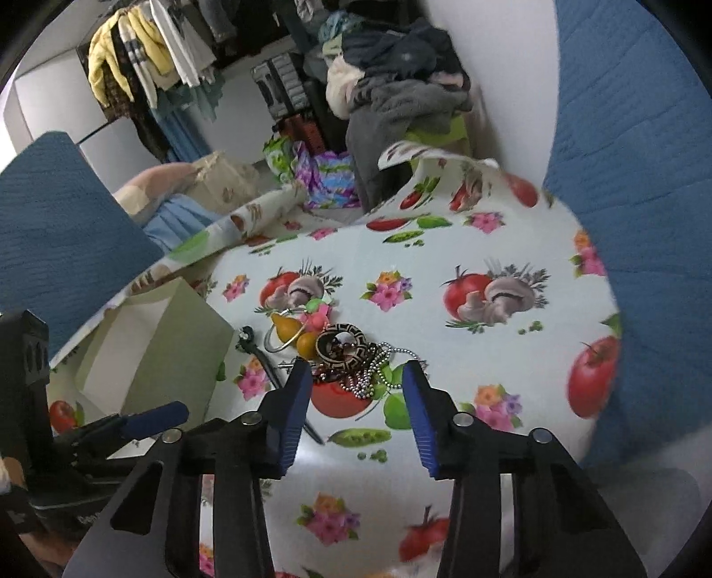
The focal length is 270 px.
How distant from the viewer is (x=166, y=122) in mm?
1561

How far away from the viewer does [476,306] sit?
26.3 centimetres

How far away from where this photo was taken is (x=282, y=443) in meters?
0.07

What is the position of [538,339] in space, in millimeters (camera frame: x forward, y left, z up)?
(208, -170, -39)

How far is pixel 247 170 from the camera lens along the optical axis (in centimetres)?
84.5

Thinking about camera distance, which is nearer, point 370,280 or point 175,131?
point 370,280

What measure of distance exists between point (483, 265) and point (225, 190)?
31.07 inches

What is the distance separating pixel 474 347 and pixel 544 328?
0.07 meters

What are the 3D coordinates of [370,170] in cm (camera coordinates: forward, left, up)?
(69.3, -4.6, 34.6)

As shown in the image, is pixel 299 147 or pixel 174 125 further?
pixel 174 125

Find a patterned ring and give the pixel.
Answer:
(341, 345)

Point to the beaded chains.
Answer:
(378, 369)

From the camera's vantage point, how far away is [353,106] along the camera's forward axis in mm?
640

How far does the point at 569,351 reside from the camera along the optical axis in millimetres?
175

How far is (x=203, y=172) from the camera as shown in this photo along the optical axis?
677mm

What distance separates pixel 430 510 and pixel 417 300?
209mm

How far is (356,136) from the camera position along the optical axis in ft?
2.20

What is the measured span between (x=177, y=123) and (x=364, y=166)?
215.6 cm
